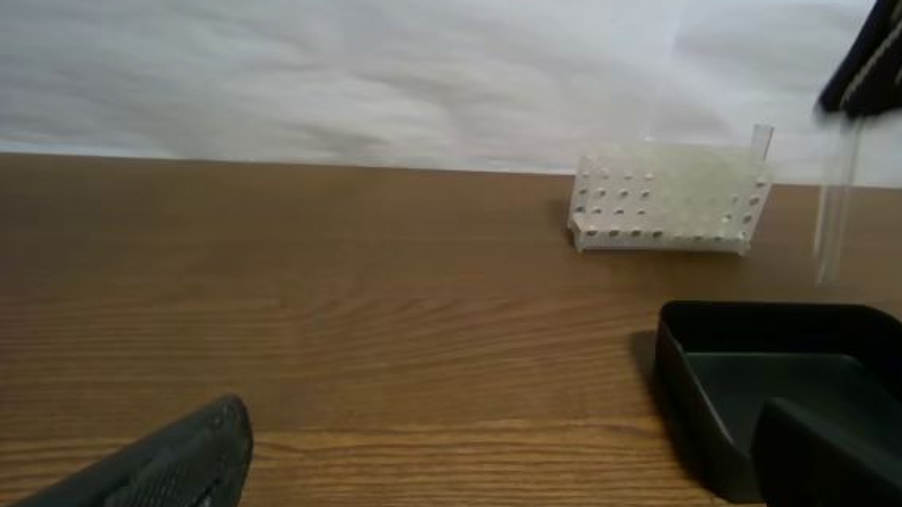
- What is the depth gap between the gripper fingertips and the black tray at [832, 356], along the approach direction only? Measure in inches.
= 9.9
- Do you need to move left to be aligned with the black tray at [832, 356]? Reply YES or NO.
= NO
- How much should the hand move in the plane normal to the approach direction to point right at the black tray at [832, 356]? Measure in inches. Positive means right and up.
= (9.4, -7.0)
